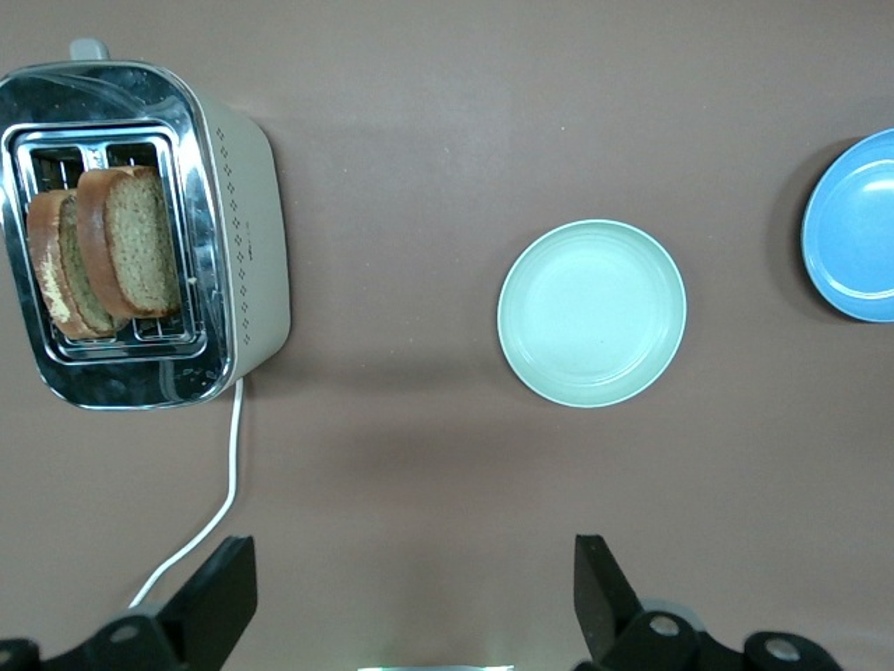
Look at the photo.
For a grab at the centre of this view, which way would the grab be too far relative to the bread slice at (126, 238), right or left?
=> right
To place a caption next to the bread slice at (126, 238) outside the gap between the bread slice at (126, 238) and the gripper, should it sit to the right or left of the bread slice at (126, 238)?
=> left
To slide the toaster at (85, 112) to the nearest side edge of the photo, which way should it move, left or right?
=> left
